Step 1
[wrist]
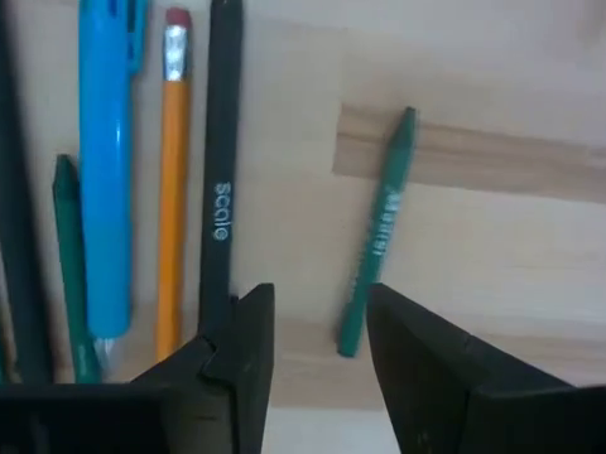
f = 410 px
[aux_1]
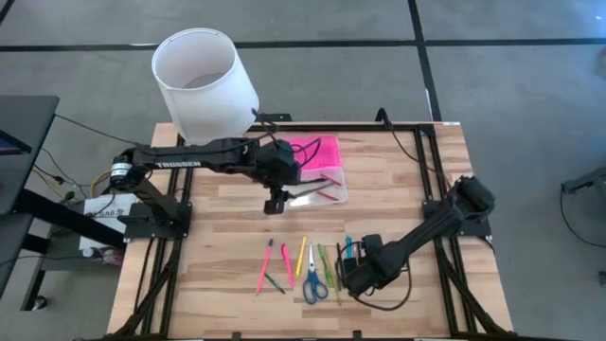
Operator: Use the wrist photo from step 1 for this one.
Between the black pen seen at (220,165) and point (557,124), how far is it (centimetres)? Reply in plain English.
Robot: Somewhere around 11.4 cm.
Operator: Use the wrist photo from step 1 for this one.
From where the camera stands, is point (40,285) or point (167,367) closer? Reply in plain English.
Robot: Point (167,367) is closer to the camera.
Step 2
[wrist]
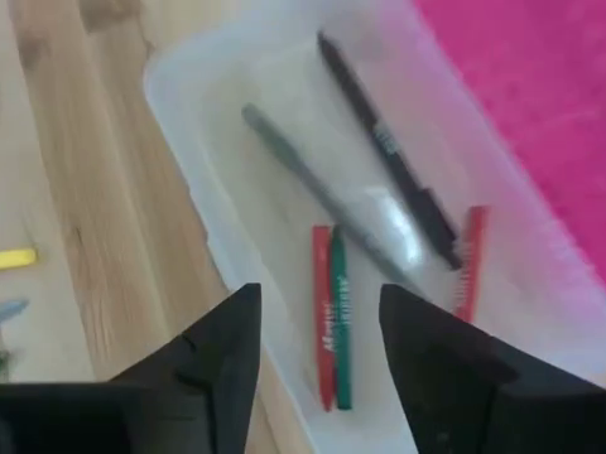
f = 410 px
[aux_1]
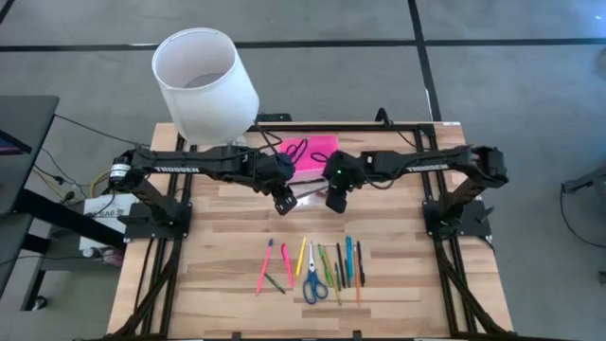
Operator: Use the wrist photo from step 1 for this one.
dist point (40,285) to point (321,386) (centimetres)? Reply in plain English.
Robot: About 10.6 cm apart.
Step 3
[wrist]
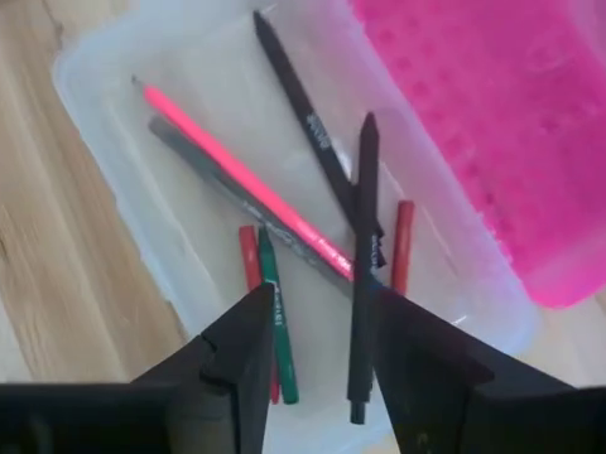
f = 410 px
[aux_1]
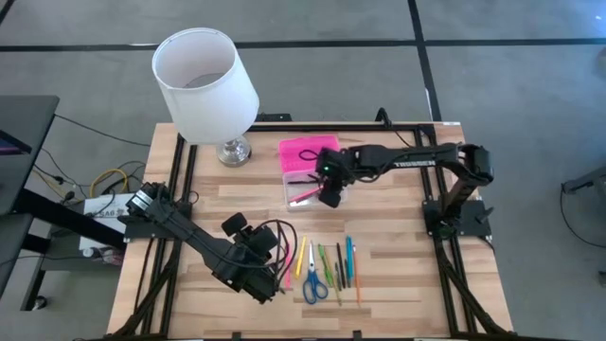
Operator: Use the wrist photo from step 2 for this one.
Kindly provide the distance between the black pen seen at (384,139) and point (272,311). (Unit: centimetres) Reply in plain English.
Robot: 10.6 cm or so.
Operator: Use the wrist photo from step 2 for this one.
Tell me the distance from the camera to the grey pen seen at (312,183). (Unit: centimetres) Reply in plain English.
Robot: 22.1 cm, roughly.
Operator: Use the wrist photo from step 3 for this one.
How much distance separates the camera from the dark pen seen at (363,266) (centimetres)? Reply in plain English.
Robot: 19.8 cm, roughly.
